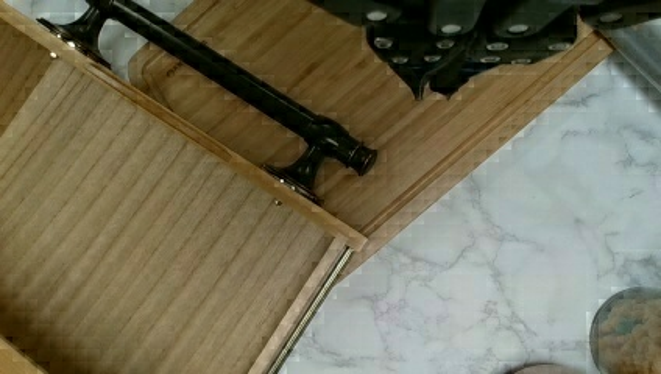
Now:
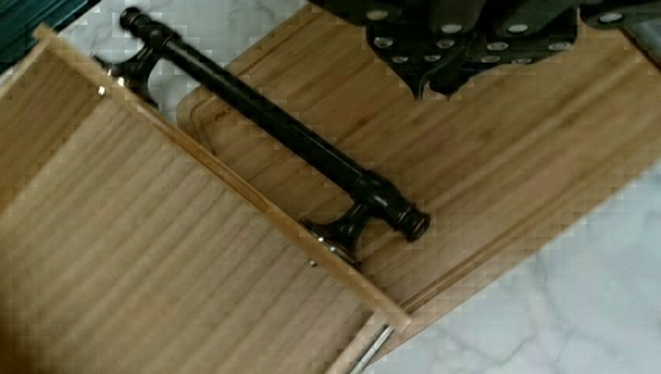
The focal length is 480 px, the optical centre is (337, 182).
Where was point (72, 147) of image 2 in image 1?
[27, 115]
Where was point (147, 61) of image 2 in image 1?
[95, 22]
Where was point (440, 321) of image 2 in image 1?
[393, 241]
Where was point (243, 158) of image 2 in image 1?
[200, 112]
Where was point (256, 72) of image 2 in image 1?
[205, 22]
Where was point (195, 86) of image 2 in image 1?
[144, 42]
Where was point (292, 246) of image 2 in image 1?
[256, 190]
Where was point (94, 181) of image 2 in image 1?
[55, 147]
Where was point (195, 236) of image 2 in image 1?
[164, 189]
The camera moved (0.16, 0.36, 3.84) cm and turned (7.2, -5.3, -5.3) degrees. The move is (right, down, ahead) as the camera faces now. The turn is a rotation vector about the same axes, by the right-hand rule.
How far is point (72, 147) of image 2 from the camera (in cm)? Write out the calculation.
In image 1: (27, 115)
Lens distortion: small
Corrected for the turn = (27, 115) rotated by (-7.2, 5.3, 5.3) degrees = (94, 153)
Parallax in x = 94 - 72 = 22 px
Pixels from centre = 94 - 337 = -243 px
Depth = (focal length · move right - pixels from centre · move ahead) / parallax = (480 · 0.16 - (-243) · 3.84) / 22 = (76.8 - (-933.12)) / 22 = 1009.92 / 22 = 45.9 cm
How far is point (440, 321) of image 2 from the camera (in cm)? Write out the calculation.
In image 1: (393, 241)
Lens distortion: small
Corrected for the turn = (393, 241) rotated by (-7.2, 5.3, 5.3) degrees = (432, 312)
Parallax in y = 312 - 321 = -9 px, too small to triangulate
Estimated depth ≈ 37.9 cm
